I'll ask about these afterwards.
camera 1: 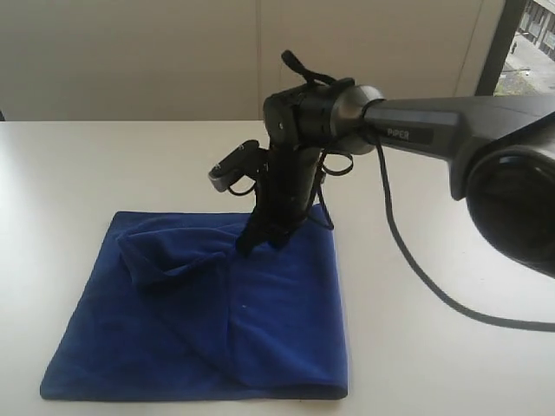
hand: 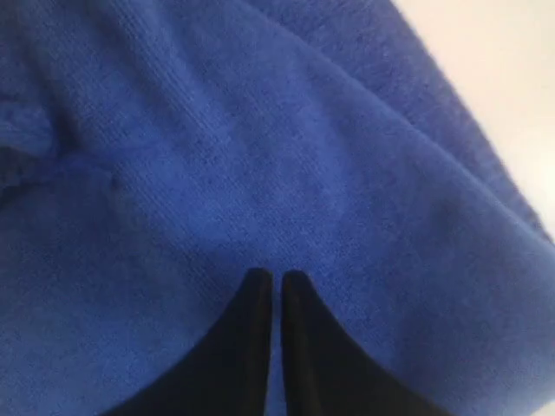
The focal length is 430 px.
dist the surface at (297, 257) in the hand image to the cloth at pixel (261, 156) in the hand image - 3.1 cm
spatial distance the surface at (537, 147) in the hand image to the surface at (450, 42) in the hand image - 4.3 cm
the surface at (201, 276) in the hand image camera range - 12.1 cm
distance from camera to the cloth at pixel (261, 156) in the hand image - 12.1 cm
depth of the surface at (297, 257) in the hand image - 12.3 cm
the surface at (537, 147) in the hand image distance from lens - 13.4 cm
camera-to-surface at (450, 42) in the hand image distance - 12.7 cm
